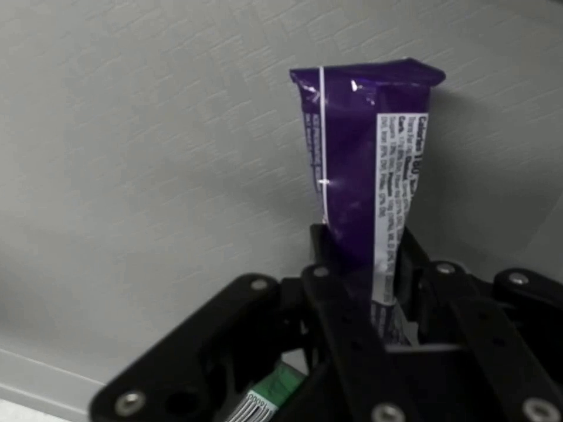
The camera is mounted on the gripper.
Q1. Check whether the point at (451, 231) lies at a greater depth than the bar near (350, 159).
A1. Yes.

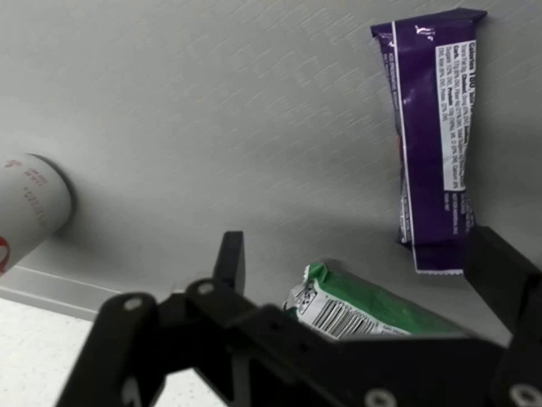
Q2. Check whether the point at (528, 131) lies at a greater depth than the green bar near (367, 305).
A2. No.

